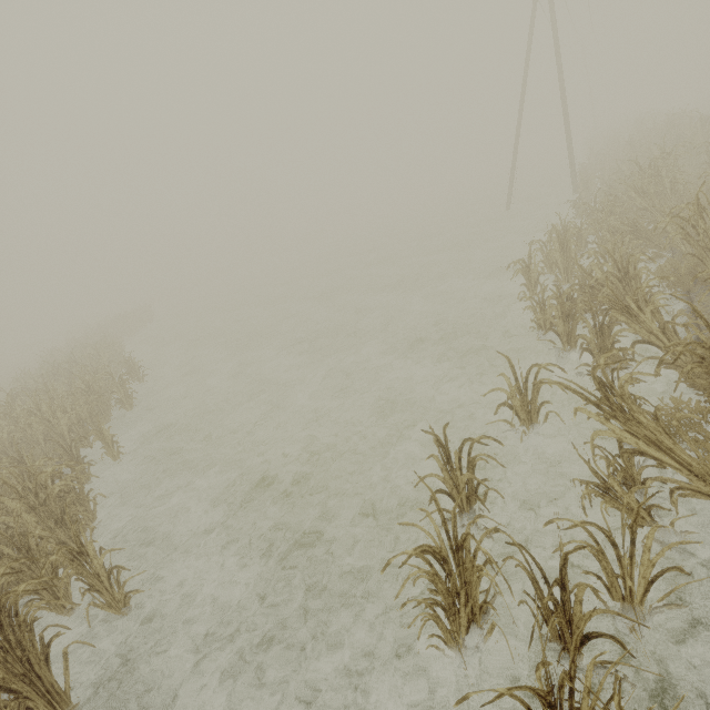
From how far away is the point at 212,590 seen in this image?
188 inches

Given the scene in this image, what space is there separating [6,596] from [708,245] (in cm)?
978

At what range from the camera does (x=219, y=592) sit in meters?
4.71

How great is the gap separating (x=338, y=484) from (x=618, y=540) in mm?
3857

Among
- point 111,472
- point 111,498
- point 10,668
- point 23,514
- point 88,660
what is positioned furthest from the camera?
point 111,472

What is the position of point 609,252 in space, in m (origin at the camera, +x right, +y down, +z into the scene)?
(4.38, -1.77, 6.11)

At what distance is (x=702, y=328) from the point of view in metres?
5.52

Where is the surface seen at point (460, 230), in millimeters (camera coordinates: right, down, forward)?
(7358, -8668, 24656)

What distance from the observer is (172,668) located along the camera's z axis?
3965 millimetres

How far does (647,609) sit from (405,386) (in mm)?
5517

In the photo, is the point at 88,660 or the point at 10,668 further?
the point at 88,660

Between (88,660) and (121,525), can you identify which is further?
(121,525)

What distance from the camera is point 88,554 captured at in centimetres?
429

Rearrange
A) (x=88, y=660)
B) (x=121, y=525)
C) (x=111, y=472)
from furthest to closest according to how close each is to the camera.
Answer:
(x=111, y=472), (x=121, y=525), (x=88, y=660)

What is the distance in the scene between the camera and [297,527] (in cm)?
542

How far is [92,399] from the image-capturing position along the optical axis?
11461mm

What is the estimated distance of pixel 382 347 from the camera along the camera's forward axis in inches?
429

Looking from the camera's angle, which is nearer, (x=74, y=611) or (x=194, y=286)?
(x=74, y=611)

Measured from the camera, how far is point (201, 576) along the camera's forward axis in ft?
16.6

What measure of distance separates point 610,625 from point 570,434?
8.65ft

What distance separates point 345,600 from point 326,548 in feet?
2.73

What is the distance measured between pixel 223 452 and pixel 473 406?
561 cm
